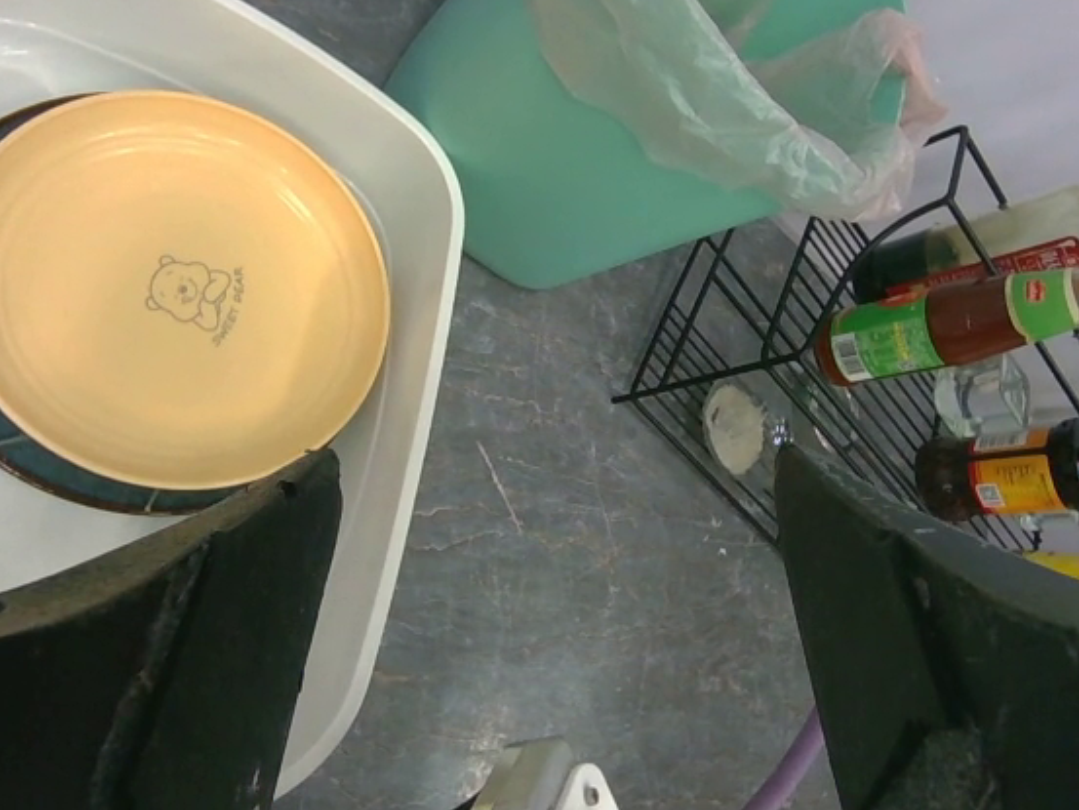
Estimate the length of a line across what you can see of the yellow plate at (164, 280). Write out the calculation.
Real size ≈ 19.4 cm
Edges: (165, 92), (165, 486)
Size in the image = 486 - 92 = 394 px
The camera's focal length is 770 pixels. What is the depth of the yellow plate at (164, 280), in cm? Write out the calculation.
Depth = focal length · real size / size in the image = 770 · 19.4 / 394 = 37.9 cm
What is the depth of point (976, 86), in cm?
64.3
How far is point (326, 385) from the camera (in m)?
0.42
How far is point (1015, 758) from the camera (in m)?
0.07
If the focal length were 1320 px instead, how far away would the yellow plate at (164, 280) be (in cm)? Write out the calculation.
Depth = focal length · real size / size in the image = 1320 · 19.4 / 394 = 65.0 cm
